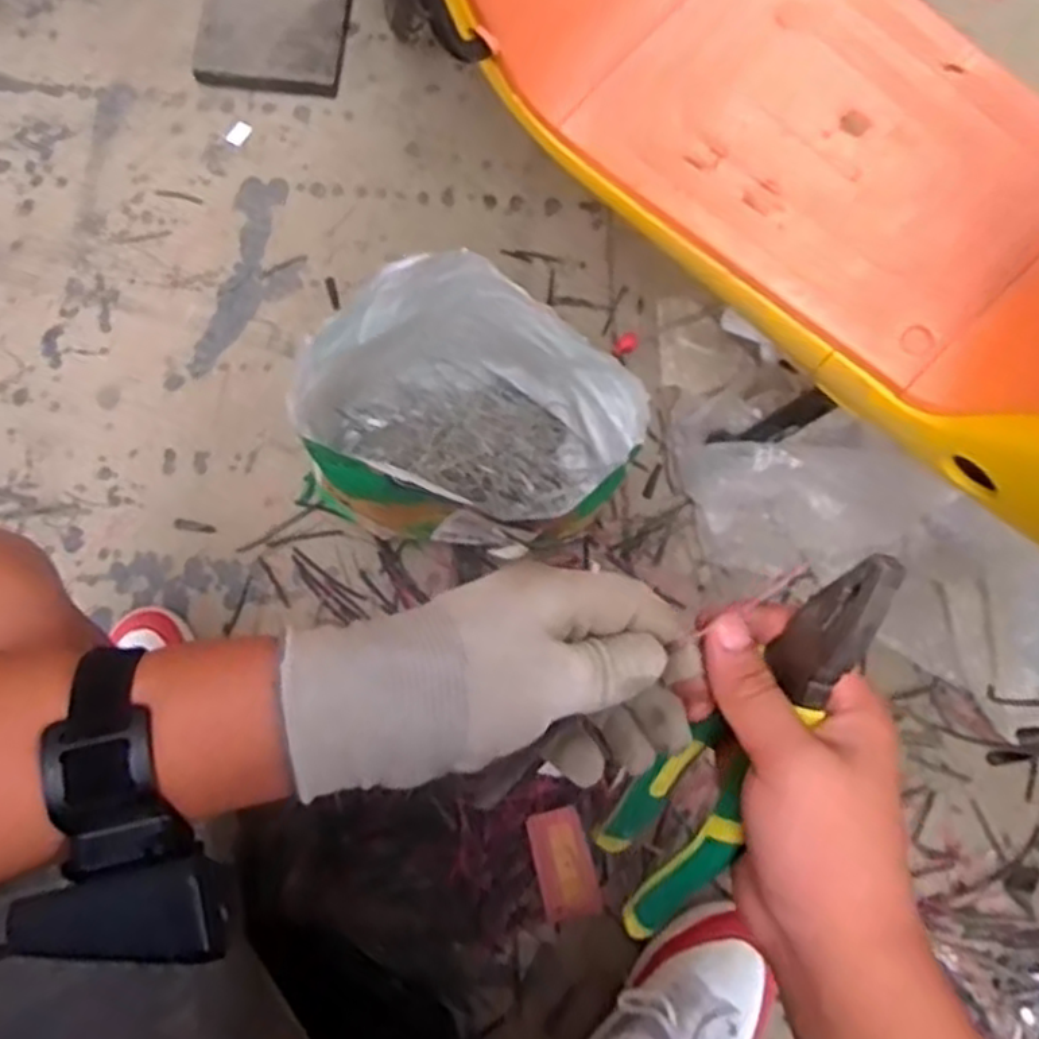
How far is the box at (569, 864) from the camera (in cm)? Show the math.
Edges: (551, 810), (577, 918)
Real size ≈ 9.7 cm
Apparent size = √((577 − 551)² + (918 − 810)²) = 111 px
Focal length ≈ 900 px
Distance = focal length × real size ÷ apparent size = 900 × 9.7 ÷ 111 = 78.6 cm
